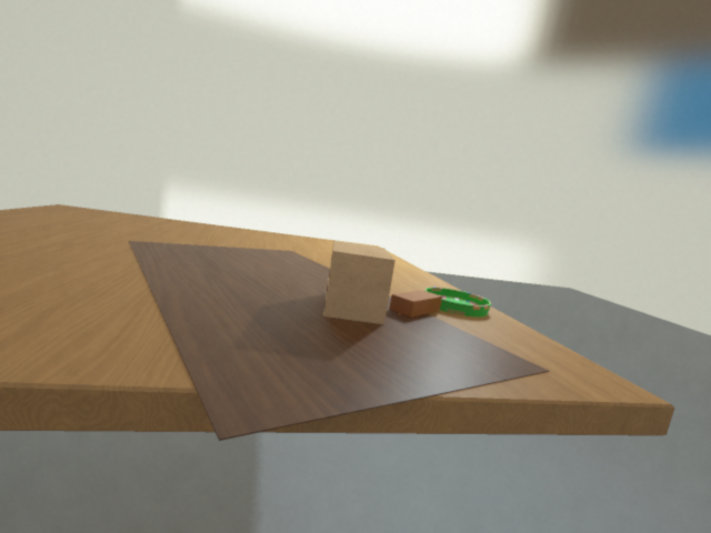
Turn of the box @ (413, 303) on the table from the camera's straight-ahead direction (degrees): 40
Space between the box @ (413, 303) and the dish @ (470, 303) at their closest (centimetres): 0.8
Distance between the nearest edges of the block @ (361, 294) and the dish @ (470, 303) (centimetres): 7.5
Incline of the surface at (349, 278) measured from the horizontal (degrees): 90
